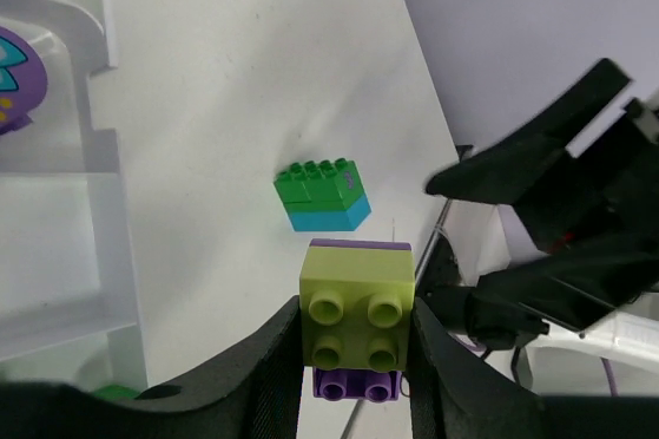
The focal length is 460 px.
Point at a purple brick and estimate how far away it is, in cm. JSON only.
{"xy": [338, 384], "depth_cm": 13.4}
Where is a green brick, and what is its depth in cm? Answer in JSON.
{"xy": [355, 292], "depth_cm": 12.2}
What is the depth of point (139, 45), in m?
0.283
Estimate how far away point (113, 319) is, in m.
0.253
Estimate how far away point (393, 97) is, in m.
0.544
